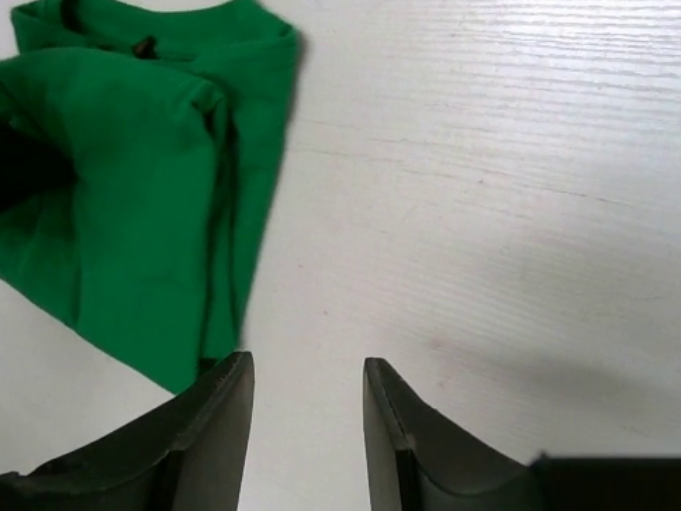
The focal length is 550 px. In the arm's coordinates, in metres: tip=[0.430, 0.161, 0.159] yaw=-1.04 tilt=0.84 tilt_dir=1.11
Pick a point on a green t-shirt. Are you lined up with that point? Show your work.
Green t-shirt: at (147, 175)
Spot straight below the gripper: (468, 291)
Error right in the picture ≈ -0.203 m
Error up in the picture ≈ 0.055 m
Picture right, in the arm's axes = (cos(yaw), sin(yaw)) = (cos(-1.04), sin(-1.04)) = (0.506, -0.862)
Picture up, in the arm's axes = (-sin(yaw), cos(yaw)) = (0.862, 0.506)
Move = error right * picture right + error up * picture up = -0.203 * (0.506, -0.862) + 0.055 * (0.862, 0.506) = (-0.055, 0.203) m
Goal = tip + move = (0.430, 0.161) + (-0.055, 0.203) = (0.375, 0.364) m
Length of the move = sqrt((-0.055)^2 + 0.203^2) = 0.210 m
Lined up (within 0.02 m)? 0.210 >= 0.02, so no
